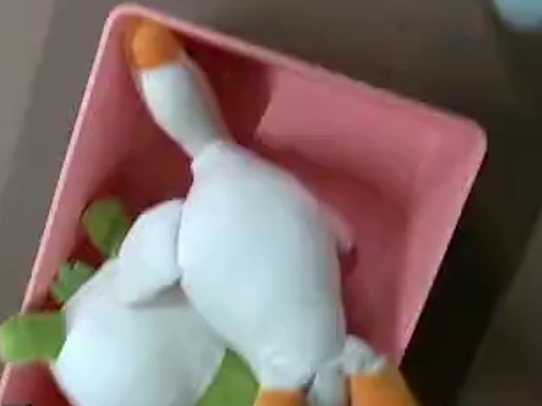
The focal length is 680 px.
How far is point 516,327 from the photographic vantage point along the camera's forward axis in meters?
0.535

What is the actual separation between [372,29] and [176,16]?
145 mm

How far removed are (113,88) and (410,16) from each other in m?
0.220

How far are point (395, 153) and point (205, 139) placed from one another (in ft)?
0.489

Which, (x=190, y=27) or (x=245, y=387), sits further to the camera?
(x=245, y=387)

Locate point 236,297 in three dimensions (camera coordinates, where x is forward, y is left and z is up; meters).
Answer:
(0.415, 0.021, -0.057)

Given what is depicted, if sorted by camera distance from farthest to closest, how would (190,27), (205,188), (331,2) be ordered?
(331,2) > (205,188) > (190,27)

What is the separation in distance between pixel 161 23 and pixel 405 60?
0.614ft

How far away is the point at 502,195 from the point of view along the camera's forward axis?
1.690 feet

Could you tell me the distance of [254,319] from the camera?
0.415 meters

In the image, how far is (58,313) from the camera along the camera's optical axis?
0.457 m

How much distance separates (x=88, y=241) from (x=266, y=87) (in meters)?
0.172

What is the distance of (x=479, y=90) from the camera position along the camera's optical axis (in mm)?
500

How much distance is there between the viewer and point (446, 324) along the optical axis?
53.8 cm

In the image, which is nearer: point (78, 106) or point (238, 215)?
point (238, 215)

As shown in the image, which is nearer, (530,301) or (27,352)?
(27,352)

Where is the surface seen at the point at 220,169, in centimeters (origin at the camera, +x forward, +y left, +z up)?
(43.8, 3.2, 2.2)

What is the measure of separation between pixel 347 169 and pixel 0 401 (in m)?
0.292

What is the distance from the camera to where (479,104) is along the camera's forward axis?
0.502 metres

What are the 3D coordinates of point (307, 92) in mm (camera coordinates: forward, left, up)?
(504, -27, 83)

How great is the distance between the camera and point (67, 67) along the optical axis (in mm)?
513

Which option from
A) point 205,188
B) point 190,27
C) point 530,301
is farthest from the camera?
point 530,301

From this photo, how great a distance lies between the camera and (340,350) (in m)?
0.424
